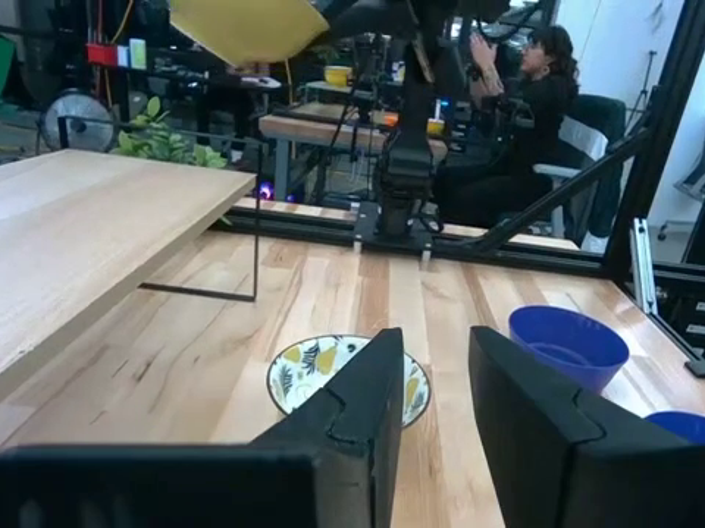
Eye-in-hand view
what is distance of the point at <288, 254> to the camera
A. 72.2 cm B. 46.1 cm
A.

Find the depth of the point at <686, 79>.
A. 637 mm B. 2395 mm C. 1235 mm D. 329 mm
A.

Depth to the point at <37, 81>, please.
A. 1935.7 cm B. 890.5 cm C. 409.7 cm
C.

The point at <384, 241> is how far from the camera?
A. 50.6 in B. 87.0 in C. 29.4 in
C.

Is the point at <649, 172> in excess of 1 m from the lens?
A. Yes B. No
B.

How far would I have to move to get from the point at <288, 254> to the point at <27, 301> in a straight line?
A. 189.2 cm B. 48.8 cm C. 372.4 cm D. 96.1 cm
B.

